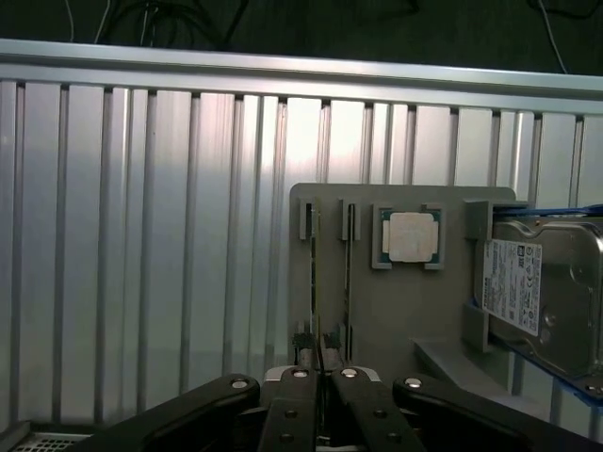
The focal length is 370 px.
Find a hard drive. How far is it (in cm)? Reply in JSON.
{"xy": [549, 319], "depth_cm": 23.1}
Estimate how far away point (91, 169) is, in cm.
34.0
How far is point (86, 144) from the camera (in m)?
0.340
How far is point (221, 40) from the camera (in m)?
1.173
